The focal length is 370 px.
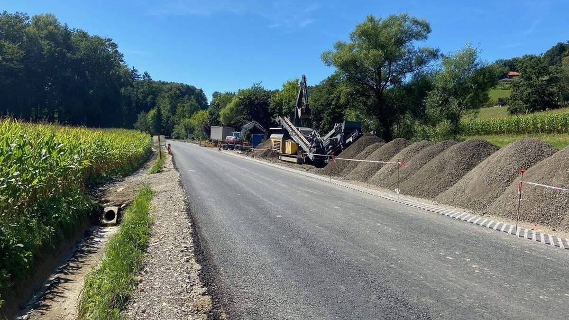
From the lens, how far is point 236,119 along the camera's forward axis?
69.8 meters

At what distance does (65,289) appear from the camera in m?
6.46

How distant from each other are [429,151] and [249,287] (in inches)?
522

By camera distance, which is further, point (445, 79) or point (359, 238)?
point (445, 79)

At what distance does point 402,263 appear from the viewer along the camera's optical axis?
5762mm

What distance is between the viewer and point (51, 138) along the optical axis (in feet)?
33.7

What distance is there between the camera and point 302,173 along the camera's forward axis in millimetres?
22281

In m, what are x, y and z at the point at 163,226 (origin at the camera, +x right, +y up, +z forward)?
(-2.79, -1.53, 8.53)

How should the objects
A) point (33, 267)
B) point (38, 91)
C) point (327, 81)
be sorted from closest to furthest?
point (33, 267) → point (327, 81) → point (38, 91)

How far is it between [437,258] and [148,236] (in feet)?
18.3

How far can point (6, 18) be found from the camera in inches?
2245

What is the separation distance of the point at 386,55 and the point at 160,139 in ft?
63.5

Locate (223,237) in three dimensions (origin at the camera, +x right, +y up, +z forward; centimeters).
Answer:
(-124, -157, 753)

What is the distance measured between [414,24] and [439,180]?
21415 millimetres

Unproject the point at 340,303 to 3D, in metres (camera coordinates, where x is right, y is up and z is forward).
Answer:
(0.67, -1.71, 4.40)

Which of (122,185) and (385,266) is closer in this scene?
(385,266)

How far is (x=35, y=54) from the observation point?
58031 mm

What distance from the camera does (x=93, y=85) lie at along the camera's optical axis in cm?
6956

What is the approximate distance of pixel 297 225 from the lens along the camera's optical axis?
8.34 m

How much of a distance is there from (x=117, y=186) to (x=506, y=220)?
14.9 meters

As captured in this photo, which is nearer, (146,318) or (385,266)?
(146,318)

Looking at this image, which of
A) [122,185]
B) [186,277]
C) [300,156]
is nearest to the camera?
[186,277]

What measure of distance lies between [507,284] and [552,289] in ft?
1.70
